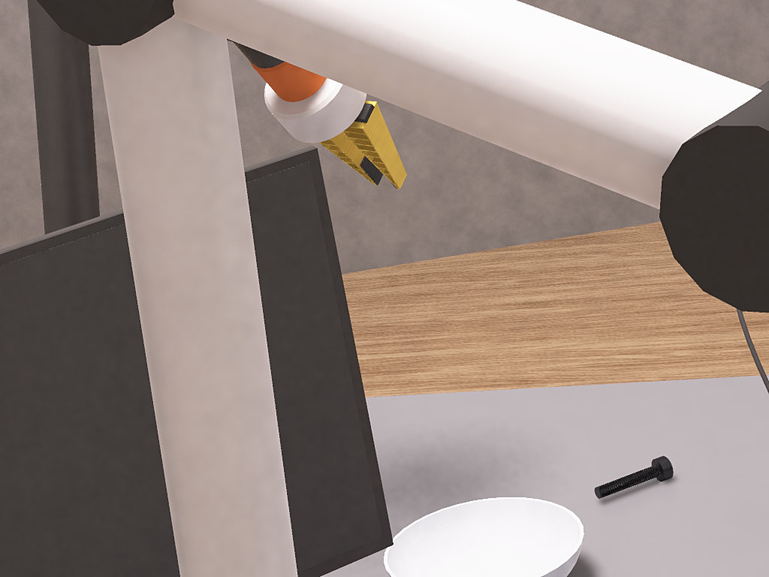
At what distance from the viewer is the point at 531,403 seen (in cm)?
234.2

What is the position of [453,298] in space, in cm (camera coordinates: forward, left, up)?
(509.9, -15.9, -2.3)

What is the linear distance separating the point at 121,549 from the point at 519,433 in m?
0.711

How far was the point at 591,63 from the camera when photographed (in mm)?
1183

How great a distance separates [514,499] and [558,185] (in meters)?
3.327

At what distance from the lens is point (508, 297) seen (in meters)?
5.047

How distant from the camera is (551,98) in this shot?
1.185 meters

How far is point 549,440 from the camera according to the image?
2248 mm

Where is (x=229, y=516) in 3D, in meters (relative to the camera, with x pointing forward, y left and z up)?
(1.443, 0.101, -0.149)

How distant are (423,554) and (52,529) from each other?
0.482 m

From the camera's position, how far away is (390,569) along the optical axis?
6.408 ft

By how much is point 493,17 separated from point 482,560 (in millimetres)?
898

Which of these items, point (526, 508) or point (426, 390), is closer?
point (526, 508)

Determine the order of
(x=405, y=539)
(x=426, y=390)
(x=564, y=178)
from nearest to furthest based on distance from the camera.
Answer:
(x=405, y=539)
(x=426, y=390)
(x=564, y=178)

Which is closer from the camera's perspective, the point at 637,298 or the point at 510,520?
the point at 510,520

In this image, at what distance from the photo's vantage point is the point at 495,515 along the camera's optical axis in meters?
2.033

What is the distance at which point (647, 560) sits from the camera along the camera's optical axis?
1.976 meters
